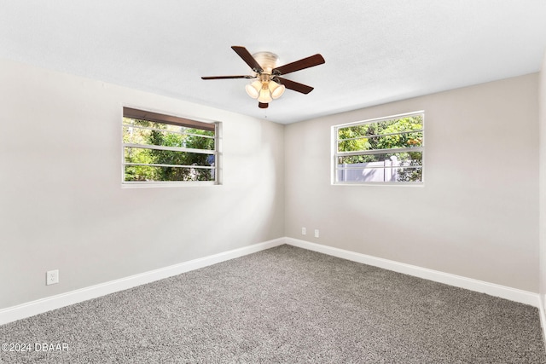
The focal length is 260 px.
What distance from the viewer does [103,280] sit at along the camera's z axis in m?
2.76

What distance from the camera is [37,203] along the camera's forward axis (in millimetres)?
2371

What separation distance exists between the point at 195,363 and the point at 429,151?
3206 millimetres

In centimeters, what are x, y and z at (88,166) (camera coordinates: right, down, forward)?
(-188, -16, 266)

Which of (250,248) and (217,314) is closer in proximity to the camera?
(217,314)

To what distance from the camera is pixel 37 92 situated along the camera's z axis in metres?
2.38

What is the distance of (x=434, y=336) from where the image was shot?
202cm

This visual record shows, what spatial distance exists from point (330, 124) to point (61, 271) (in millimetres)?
3812

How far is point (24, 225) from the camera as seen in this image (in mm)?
2312

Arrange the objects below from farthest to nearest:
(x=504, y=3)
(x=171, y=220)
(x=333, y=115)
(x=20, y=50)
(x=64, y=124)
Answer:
(x=333, y=115)
(x=171, y=220)
(x=64, y=124)
(x=20, y=50)
(x=504, y=3)

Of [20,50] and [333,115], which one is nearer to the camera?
[20,50]

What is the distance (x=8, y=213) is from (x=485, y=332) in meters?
4.06

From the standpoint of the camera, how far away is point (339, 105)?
11.7 ft

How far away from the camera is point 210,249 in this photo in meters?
3.72

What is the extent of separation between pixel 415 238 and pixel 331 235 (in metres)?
1.25

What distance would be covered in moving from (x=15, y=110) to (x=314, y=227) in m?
3.90

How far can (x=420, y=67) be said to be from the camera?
2383 mm

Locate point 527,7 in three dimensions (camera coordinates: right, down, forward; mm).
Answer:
(1499, -1029, 1537)

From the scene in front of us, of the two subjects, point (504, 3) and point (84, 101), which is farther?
point (84, 101)

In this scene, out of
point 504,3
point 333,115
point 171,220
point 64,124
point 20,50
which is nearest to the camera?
point 504,3

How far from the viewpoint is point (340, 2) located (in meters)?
1.50

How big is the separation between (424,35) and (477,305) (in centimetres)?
247

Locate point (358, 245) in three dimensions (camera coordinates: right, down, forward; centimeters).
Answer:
(126, 93, 384)
